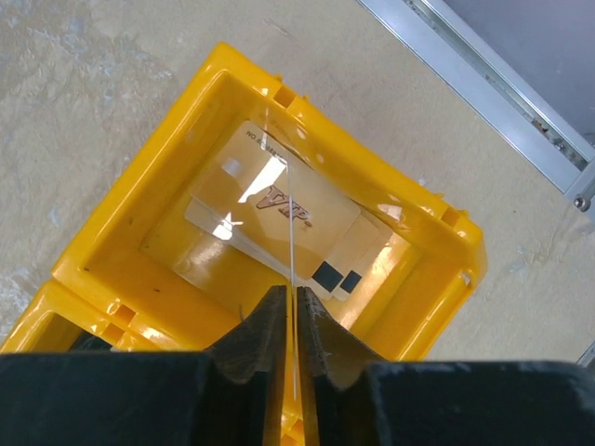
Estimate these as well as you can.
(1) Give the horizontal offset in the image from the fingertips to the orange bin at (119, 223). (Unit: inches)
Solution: 2.8 inches to the left
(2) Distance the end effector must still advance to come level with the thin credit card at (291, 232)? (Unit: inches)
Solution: 3.0 inches
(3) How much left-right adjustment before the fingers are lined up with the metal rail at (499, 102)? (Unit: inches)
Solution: 5.5 inches to the right
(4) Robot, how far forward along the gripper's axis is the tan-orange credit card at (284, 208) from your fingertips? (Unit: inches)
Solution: 3.4 inches
